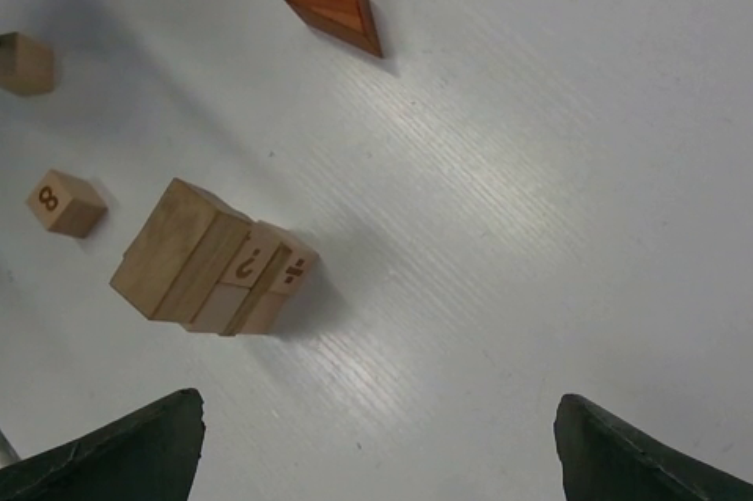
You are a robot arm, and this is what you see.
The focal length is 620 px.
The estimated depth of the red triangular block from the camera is 33.7cm.
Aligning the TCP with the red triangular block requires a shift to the left.
